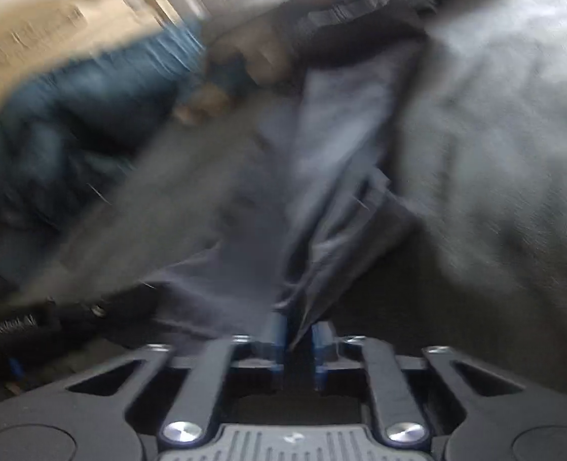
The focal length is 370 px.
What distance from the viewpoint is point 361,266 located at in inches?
7.39

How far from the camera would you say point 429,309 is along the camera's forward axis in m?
0.162

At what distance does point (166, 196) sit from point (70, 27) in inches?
55.12

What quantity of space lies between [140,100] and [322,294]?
3.092 ft

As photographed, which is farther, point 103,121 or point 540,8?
point 103,121

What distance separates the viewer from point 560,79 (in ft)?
0.692

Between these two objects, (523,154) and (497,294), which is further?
(523,154)

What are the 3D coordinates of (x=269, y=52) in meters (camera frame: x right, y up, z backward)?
(-0.027, 0.321, -0.626)

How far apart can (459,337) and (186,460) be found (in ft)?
0.476

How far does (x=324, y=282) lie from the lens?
18.1cm

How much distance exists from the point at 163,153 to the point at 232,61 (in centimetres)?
28.0

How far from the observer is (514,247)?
16.0cm

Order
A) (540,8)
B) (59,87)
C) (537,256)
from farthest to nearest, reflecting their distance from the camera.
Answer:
(59,87), (540,8), (537,256)

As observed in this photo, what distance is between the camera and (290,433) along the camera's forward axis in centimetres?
5.7

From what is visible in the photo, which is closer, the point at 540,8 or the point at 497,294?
the point at 497,294

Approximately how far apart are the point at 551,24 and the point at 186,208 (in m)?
0.490

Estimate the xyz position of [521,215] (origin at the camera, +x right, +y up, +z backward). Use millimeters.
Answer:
(122, 8, -166)

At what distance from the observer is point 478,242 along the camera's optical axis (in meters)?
0.178

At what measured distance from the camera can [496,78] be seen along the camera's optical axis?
25.9 cm

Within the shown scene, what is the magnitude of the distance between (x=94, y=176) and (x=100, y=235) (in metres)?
0.275

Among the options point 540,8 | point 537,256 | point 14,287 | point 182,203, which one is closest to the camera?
point 537,256

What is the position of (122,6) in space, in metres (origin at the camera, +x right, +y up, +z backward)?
(-0.855, 1.174, -1.596)

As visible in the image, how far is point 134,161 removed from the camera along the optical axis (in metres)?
0.956
